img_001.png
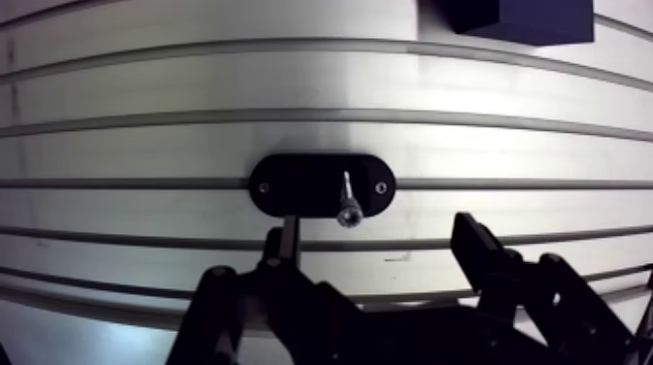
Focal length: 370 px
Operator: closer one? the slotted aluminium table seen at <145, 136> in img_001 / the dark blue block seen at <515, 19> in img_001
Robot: The dark blue block
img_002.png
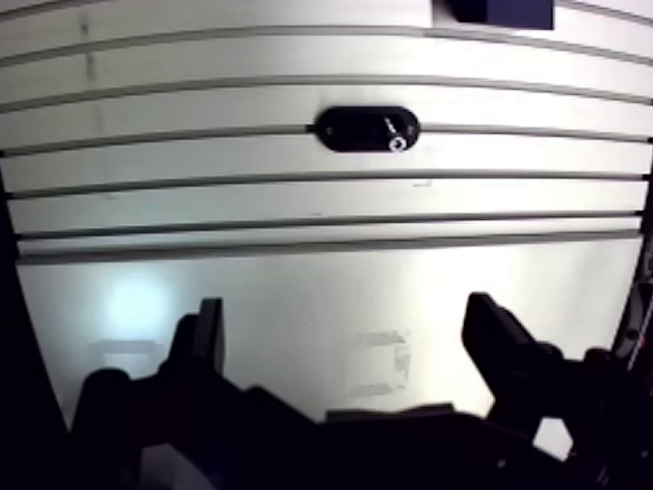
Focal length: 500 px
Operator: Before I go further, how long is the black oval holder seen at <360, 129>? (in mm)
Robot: 114 millimeters
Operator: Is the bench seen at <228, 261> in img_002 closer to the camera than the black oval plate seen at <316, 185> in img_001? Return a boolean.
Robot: False
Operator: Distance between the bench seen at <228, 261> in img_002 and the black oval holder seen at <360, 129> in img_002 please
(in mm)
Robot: 195 millimeters
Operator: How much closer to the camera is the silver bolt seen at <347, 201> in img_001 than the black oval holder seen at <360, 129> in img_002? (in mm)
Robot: 248 millimeters
